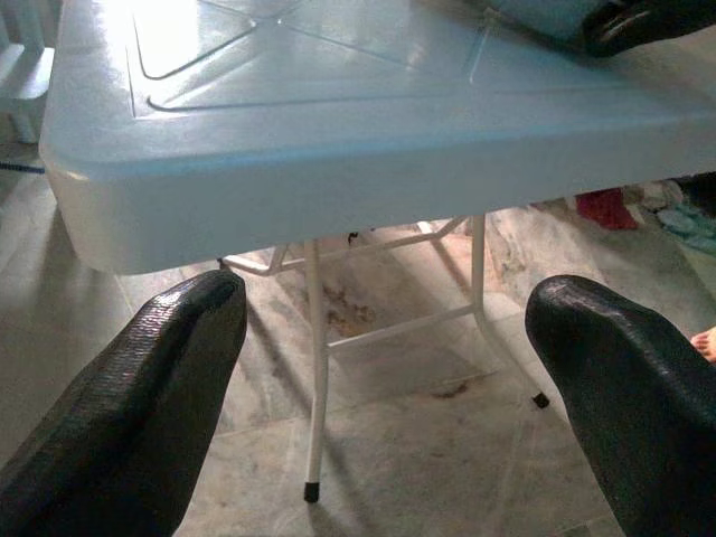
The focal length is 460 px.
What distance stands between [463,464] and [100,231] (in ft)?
2.697

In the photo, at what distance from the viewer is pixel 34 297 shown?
36.52 inches

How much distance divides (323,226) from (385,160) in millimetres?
32

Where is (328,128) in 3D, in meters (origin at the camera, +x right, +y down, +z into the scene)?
(-0.012, -0.050, 0.162)

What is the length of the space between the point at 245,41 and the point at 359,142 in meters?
0.101

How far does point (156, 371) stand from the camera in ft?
0.203

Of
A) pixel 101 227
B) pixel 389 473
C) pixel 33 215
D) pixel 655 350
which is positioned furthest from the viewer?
pixel 33 215

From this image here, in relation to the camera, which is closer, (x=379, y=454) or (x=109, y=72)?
(x=109, y=72)

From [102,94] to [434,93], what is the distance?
12.9 centimetres

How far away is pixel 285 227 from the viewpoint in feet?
0.518

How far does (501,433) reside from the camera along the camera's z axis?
0.868 metres

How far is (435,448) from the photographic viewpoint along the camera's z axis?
0.835 m

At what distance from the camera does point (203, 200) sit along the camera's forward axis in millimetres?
142

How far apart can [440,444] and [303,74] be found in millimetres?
786

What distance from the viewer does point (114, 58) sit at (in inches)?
7.23

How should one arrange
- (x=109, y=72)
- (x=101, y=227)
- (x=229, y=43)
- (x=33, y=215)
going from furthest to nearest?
(x=33, y=215) → (x=229, y=43) → (x=109, y=72) → (x=101, y=227)

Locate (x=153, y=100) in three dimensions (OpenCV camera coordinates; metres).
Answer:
(-0.075, -0.061, 0.162)

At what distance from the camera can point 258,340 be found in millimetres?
927

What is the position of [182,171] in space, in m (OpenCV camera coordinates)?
(-0.055, -0.029, 0.137)

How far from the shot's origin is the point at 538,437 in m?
0.871

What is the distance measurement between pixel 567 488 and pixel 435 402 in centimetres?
27.7

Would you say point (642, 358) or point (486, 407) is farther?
point (486, 407)

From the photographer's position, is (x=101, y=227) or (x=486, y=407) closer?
(x=101, y=227)
